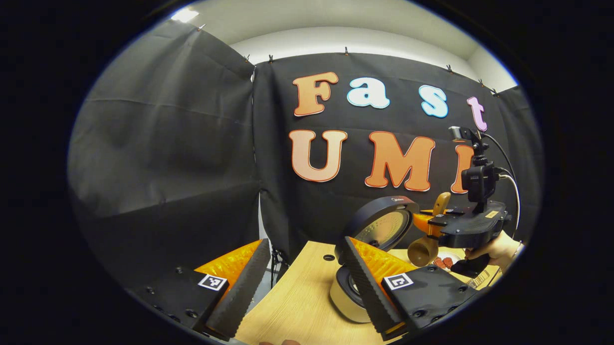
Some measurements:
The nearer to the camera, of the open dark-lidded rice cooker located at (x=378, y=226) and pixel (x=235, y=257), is pixel (x=235, y=257).
